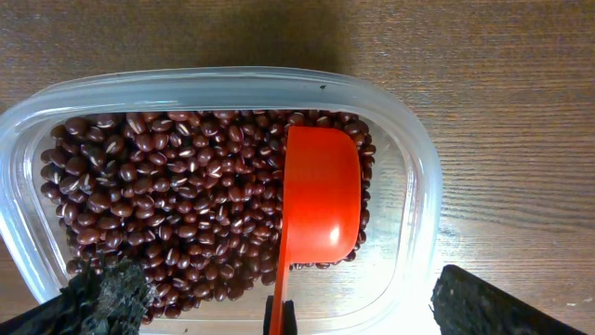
Which direction and how far sideways to align the fingertips with the scoop at pixel (x=321, y=189)? Measure in inches.
Answer: 0.4 inches to the right.
How much more must the gripper move forward for its fingers to be level with the scoop at pixel (x=321, y=189)?
(A) 0.5 inches
(B) 1.0 inches
Answer: (B) 1.0 inches
